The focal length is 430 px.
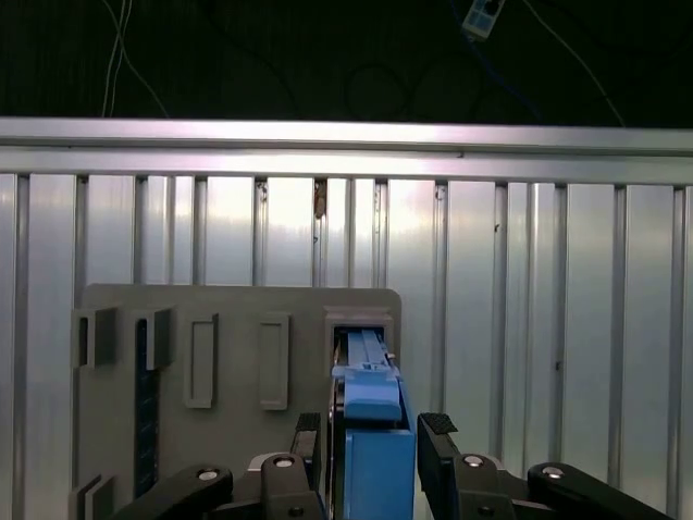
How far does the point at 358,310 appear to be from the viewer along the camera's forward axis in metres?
0.275

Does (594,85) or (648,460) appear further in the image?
(594,85)

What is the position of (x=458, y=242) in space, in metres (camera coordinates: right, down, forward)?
(0.075, -0.012, 0.288)

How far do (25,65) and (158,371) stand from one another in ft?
4.272

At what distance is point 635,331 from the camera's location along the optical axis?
0.947 ft

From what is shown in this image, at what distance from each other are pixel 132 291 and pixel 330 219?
0.137m

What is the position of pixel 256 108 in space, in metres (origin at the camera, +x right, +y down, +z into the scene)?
(-0.237, -0.399, 1.135)

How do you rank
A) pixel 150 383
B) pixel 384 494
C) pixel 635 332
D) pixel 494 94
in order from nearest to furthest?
1. pixel 384 494
2. pixel 150 383
3. pixel 635 332
4. pixel 494 94

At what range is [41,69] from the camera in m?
1.157

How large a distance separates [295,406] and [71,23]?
135.0cm

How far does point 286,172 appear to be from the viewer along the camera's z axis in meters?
0.288

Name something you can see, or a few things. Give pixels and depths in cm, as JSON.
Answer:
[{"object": "disk", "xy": [374, 461], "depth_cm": 12.4}]

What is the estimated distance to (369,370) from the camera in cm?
14.5

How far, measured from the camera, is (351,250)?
0.948ft

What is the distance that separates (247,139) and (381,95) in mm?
926

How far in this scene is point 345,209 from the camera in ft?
0.945

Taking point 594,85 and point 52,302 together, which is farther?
point 594,85

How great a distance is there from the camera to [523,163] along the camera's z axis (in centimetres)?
28.8
